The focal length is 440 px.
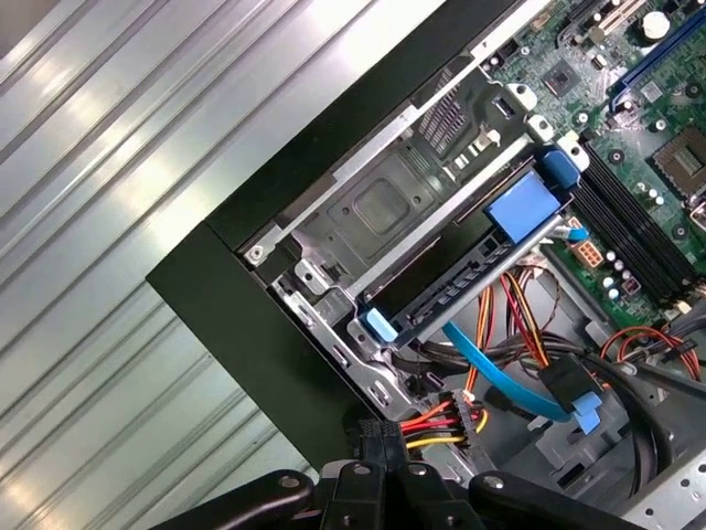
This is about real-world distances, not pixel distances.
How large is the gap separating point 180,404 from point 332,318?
0.747 feet

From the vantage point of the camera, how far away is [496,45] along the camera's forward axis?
180 millimetres

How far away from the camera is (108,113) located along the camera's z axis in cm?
35.3

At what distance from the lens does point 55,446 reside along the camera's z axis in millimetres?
365

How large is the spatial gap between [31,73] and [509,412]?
473mm

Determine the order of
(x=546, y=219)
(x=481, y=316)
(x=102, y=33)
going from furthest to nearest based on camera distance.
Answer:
(x=102, y=33), (x=481, y=316), (x=546, y=219)

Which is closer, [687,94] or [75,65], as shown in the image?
[687,94]

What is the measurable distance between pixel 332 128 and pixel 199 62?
0.778 ft

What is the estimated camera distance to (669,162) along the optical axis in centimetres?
32.3

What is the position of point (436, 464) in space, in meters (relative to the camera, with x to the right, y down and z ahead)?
(0.035, 0.082, 0.185)

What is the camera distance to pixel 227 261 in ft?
0.589

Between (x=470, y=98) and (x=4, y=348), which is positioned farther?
(x=4, y=348)

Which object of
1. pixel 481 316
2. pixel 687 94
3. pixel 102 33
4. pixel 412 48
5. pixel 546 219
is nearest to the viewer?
pixel 412 48

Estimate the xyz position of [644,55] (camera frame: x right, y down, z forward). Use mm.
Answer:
(218, -161, 322)

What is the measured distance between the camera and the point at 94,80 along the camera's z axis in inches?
13.83

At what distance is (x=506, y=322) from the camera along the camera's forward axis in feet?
1.041

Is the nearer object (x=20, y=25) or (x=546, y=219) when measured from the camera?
(x=546, y=219)

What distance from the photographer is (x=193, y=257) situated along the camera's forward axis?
0.180 metres

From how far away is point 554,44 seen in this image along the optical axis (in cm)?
31.5

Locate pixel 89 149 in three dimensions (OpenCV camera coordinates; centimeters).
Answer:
(-21.6, -10.0, 35.5)

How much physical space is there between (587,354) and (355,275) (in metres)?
0.173

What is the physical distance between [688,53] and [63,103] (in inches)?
19.25

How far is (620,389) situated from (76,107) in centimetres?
45.3
